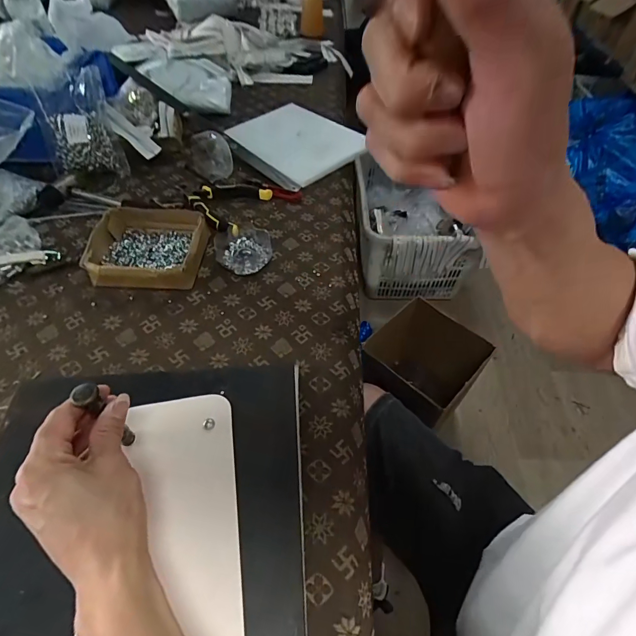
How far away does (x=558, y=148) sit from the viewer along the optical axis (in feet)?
0.606

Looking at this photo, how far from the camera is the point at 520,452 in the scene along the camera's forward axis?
117.1 cm

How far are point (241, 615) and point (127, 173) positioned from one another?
26.10 inches

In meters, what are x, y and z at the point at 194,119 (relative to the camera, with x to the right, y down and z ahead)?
(-0.233, -0.374, 0.735)

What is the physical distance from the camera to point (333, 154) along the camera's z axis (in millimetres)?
746

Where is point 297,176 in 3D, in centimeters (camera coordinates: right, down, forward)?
(-4.3, -30.0, 81.9)

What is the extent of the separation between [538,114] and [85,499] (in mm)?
336

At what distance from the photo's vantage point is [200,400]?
0.401 meters

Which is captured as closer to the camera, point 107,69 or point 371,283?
point 107,69

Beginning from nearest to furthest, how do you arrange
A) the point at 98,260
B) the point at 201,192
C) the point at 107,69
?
1. the point at 98,260
2. the point at 201,192
3. the point at 107,69

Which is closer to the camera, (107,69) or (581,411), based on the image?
(107,69)

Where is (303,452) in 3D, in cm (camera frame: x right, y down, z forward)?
(-1.4, 13.4, 38.0)

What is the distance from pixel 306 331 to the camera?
470 millimetres

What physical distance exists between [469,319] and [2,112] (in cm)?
153.7

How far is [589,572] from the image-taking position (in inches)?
8.48

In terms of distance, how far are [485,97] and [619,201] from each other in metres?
1.702

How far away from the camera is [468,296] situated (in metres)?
1.491

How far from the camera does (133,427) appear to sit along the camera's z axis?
1.249 ft

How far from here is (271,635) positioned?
0.286m

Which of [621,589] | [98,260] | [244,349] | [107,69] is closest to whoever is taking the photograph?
[621,589]

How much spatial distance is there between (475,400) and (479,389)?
0.128ft

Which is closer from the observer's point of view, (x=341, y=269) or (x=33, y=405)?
(x=33, y=405)

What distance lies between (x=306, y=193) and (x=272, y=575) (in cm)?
53.6
